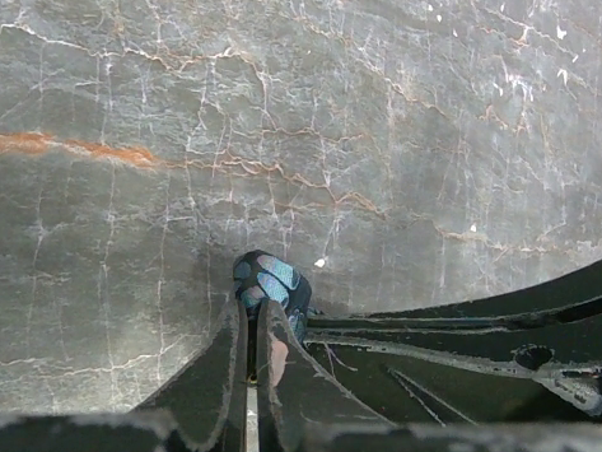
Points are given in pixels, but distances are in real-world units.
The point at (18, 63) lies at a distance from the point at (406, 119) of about 6.4 in.
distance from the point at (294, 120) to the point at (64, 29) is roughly 3.4 in
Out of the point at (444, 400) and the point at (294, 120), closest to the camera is the point at (444, 400).
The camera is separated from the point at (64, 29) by 6.1 in.
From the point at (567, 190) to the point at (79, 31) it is 12.0 in.
